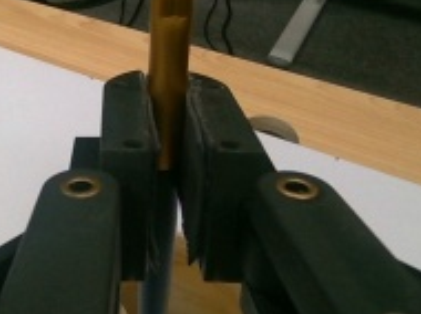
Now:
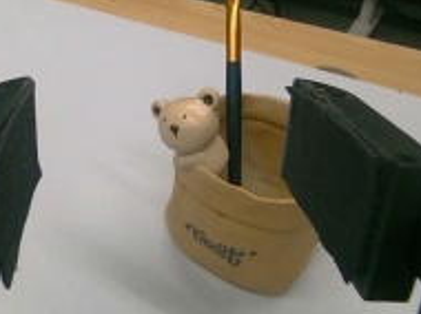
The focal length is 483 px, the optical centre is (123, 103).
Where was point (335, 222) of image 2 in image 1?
on the gripper
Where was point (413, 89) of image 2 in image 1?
[352, 143]
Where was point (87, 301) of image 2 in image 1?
out of view
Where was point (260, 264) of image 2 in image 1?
out of view
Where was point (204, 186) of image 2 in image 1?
out of view
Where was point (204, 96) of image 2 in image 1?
hidden
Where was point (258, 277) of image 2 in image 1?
out of view
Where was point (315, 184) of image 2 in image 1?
on the gripper
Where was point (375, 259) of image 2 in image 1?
on the gripper
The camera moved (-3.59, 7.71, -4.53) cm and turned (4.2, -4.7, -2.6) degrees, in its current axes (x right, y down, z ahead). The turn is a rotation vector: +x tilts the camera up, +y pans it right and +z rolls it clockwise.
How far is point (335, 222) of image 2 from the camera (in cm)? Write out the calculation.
Same point in image 1: it moves with the camera, so can't triangulate
Estimated depth: about 8.6 cm
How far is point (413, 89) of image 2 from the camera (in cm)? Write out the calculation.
Same point in image 1: (352, 143)
Lens distortion: small
With the camera's turn undone = (352, 143) rotated by (-4.2, 4.7, 2.6) degrees = (402, 193)
Parallax in y = 193 - 89 = 104 px
Pixels from centre = 193 - 103 = 90 px
Depth = (focal length * move down - pixels from centre * move ahead) / parallax = (483 * 7.71 - 90 * (-4.53)) / 104 = (3723.93 - (-407.7)) / 104 = 4131.63 / 104 = 39.7 cm
